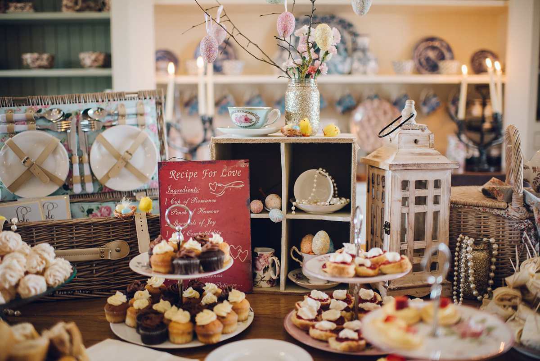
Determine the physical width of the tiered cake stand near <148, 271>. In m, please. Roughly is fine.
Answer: It measures about 0.26 m.
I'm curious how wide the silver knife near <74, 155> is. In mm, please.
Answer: roughly 18 mm
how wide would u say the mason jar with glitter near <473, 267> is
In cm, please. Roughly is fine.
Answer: It measures about 7 cm.
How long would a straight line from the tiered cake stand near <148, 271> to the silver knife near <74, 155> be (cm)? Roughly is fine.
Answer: 59 cm
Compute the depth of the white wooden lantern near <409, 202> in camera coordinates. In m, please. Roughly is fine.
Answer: Roughly 1.13 m from the viewpoint.
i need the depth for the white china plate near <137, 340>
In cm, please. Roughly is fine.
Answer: About 98 cm from the camera.
